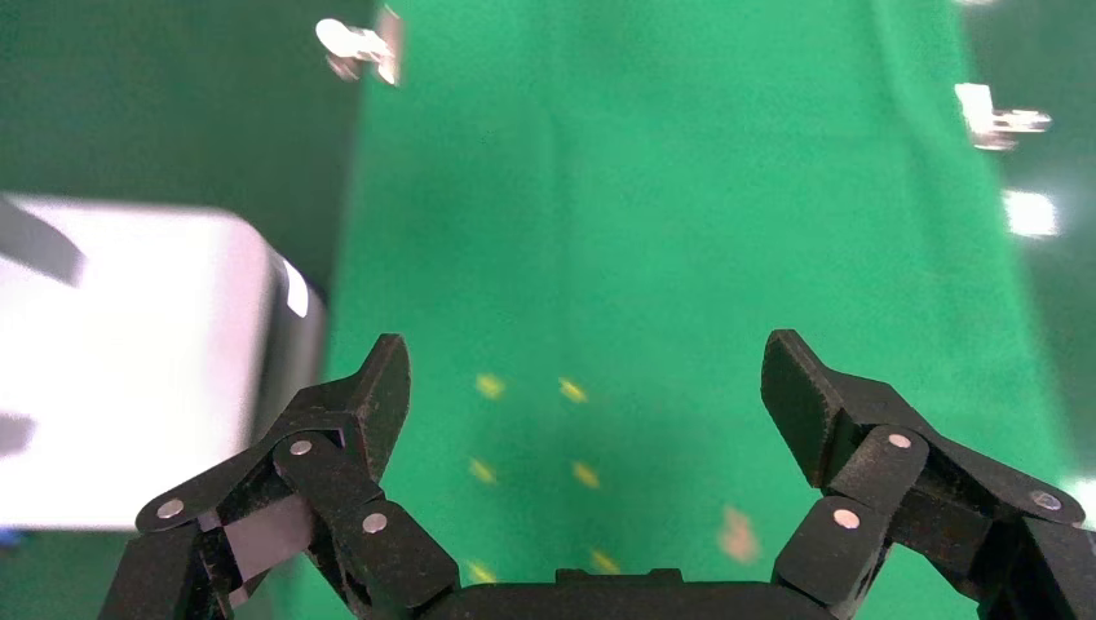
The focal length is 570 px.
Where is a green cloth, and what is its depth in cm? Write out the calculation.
Pixel: (671, 177)
Opposite edges: (337, 292), (1024, 286)
Apparent size = √((1024 - 337)² + (292 - 286)²) = 687 px
Actual size ≈ 54.5 cm
Distance from the camera = focal length · actual size / apparent size = 570 · 54.5 / 687 = 45.2 cm
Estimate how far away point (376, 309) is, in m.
0.426
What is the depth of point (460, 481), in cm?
39.5
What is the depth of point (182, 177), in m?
0.466
